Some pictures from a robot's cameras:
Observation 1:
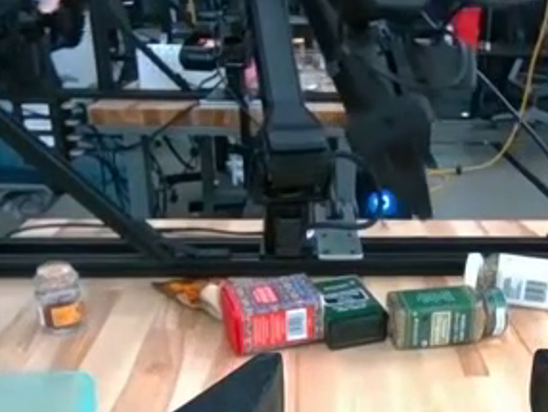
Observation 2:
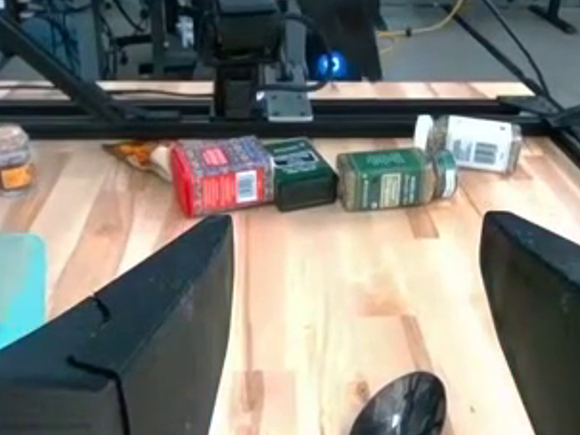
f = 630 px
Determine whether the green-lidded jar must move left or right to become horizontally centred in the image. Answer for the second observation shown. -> left
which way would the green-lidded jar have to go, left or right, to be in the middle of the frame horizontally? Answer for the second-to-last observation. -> left
